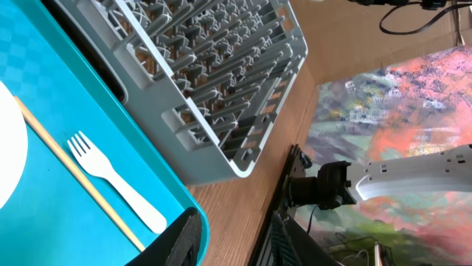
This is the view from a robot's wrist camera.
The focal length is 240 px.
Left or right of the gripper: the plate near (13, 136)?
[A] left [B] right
A
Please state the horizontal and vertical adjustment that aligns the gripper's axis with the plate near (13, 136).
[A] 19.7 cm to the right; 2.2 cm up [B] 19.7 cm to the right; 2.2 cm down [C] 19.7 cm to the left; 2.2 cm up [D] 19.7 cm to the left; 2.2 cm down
D
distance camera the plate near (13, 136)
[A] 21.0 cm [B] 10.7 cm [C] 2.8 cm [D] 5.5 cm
A
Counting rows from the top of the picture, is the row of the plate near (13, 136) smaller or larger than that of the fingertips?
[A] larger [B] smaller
B
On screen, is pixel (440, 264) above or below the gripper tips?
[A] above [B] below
B
